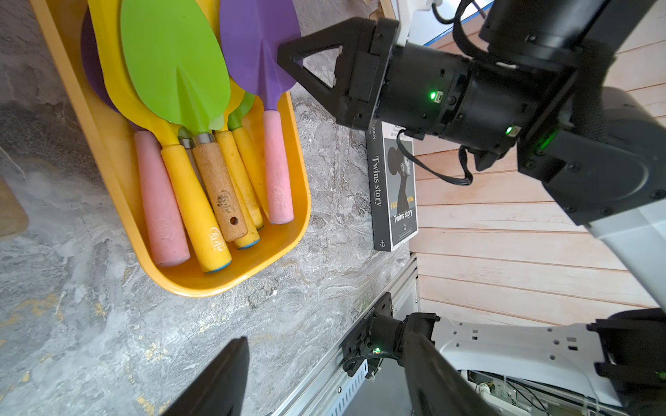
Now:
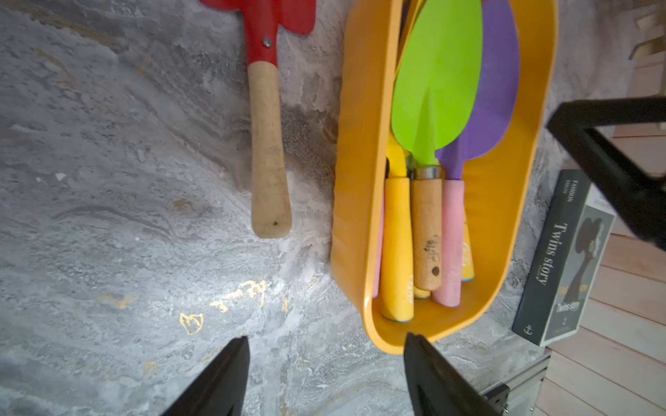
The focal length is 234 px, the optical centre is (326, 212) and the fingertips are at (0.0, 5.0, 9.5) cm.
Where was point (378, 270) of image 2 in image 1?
[184, 234]
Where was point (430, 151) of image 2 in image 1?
[198, 120]
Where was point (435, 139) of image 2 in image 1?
[205, 109]
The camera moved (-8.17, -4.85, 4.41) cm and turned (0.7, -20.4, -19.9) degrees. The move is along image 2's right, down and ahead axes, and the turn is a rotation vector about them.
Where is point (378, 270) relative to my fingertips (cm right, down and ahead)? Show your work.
Same point in image 1: (184, 234)
Lens distortion: small
Without the rotation = (184, 234) rotated by (-0.7, 20.4, 19.9) degrees = (280, 204)
Disparity in x = 280 - 378 = -98 px
Pixels from centre = 280 - 326 = -46 px
Depth = (focal length * move right - pixels from centre * move ahead) / disparity = (234 * (-8.17) - (-46) * 4.41) / (-98) = (-1911.78 - (-202.86)) / (-98) = -1708.92 / (-98) = 17.4 cm
Right of the camera: about 3.9 cm
Down from the camera: about 4.0 cm
Offset = (right, down, depth) - fingertips = (3.9, 4.0, 17.4) - (0.0, 5.0, 9.5) = (3.9, -1.0, 7.9) cm
Is that point where the fingertips would close? no
